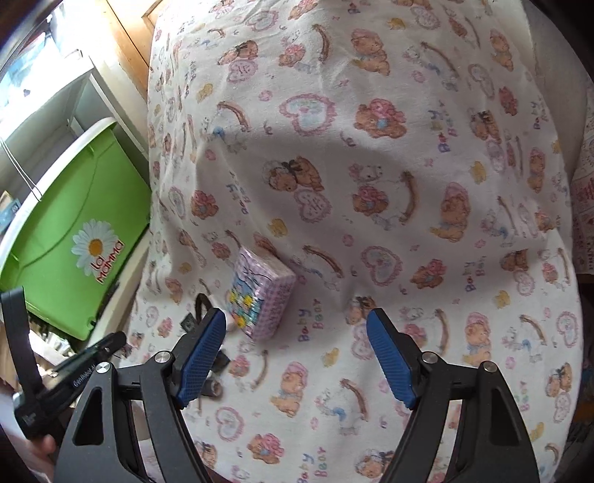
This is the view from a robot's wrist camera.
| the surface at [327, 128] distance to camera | 11.7 centimeters |
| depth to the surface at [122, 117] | 31.7 centimeters |
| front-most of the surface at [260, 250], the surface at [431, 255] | The surface at [431, 255] |
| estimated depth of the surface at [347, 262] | 18.0 centimeters |
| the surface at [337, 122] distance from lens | 11.7 centimeters |
